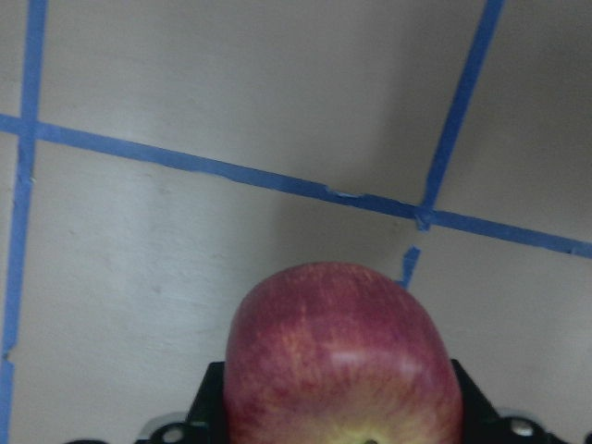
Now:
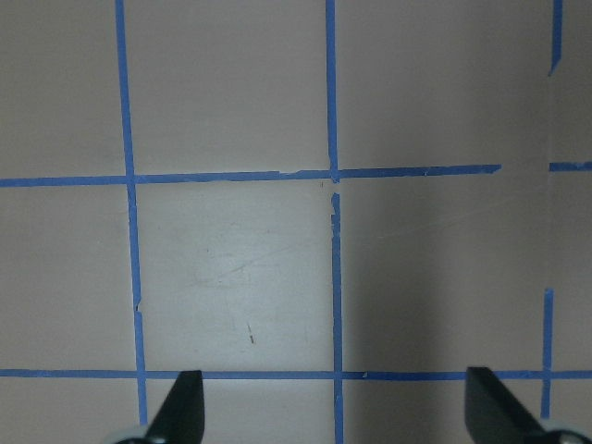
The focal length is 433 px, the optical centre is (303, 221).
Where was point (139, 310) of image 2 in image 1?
[11, 364]
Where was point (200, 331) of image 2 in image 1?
[114, 411]
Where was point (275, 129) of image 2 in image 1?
[322, 123]
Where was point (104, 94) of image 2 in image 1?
out of view
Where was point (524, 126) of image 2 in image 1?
out of view
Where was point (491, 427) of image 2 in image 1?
on the gripper
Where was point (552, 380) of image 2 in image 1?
out of view
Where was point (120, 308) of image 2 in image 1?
out of view
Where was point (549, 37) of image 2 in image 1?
out of view
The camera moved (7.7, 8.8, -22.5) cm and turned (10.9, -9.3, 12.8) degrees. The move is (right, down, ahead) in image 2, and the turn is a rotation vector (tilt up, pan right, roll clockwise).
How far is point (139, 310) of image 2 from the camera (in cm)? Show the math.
Same point in image 1: (11, 364)
Lens distortion: small
Corrected for the turn = (11, 364) rotated by (-10.9, 9.3, -12.8) degrees = (128, 501)
Parallax in y = 501 − 310 = 191 px
Pixels from centre = 501 − 221 = 280 px
Depth = (focal length × move down − pixels from centre × move ahead) ÷ parallax = (433 × 8.8 − 280 × (-22.5)) ÷ 191 = (3810.4 − (-6300)) ÷ 191 = 10110.4 ÷ 191 = 52.9 cm
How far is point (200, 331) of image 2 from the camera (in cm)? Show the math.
Same point in image 1: (114, 411)
Lens distortion: small
Corrected for the turn = (114, 411) rotated by (-10.9, 9.3, -12.8) degrees = (234, 540)
Parallax in y = 540 − 331 = 209 px
Pixels from centre = 540 − 221 = 319 px
Depth = (focal length × move down − pixels from centre × move ahead) ÷ parallax = (433 × 8.8 − 319 × (-22.5)) ÷ 209 = (3810.4 − (-7177.5)) ÷ 209 = 10987.9 ÷ 209 = 52.6 cm
